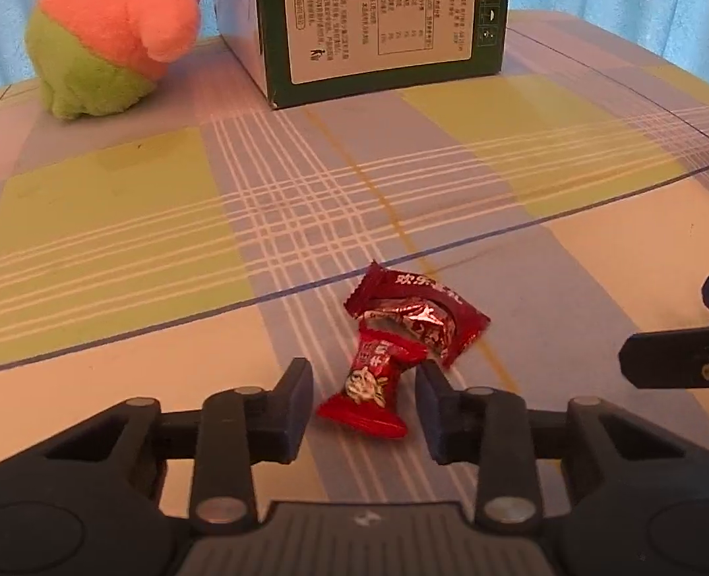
What's the range from the camera to the checked table near (116, 242)? Measure in centimetres. roughly 23 cm
Determine the distance from the larger red packet near (426, 318) to point (214, 156). Measure in centimetres. roughly 18 cm
Check which of point (333, 217) and the larger red packet near (426, 318) is farther from the camera. point (333, 217)
Which is closer to where the photo was taken from, the small red candy near (370, 394) or point (141, 439)? point (141, 439)
From the camera, how far is point (641, 241)? Measure in centimetres. roughly 23 cm
camera to point (55, 158) distance pls
Measure in centimetres. roughly 30 cm
